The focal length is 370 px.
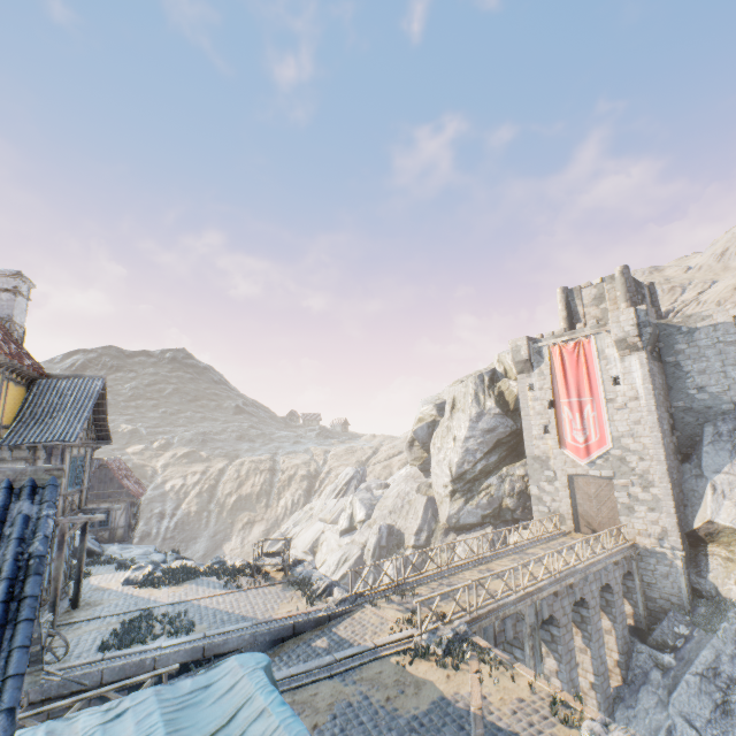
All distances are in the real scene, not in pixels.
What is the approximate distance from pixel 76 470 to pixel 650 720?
28468mm

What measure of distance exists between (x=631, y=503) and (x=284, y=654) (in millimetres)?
22241

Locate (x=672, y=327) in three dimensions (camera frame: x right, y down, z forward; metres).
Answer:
(20.61, -2.77, 24.94)

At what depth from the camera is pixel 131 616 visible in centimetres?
1498

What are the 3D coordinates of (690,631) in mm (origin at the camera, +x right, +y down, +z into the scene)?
(16833, 13772, 19203)

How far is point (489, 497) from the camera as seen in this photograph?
105 ft

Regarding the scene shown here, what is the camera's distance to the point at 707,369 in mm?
23250

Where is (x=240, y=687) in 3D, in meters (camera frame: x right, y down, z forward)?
(-1.91, 4.79, 5.53)

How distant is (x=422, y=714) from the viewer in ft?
30.0

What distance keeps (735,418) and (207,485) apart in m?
65.8

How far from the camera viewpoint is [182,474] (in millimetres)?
65750

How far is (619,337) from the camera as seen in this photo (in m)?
24.3

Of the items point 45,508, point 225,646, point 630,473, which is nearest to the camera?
point 45,508

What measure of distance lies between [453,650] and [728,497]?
743 inches

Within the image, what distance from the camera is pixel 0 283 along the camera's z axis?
16.6 meters

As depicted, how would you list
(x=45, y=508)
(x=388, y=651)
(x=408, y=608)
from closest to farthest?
(x=45, y=508), (x=388, y=651), (x=408, y=608)

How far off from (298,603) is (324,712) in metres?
6.92

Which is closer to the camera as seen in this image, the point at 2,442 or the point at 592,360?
the point at 2,442

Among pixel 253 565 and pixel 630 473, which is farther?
pixel 630 473

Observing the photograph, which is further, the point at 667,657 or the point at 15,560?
the point at 667,657

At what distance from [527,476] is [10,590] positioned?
32.6 metres

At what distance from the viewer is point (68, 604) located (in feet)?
53.1

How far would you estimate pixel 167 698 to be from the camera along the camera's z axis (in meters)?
5.32
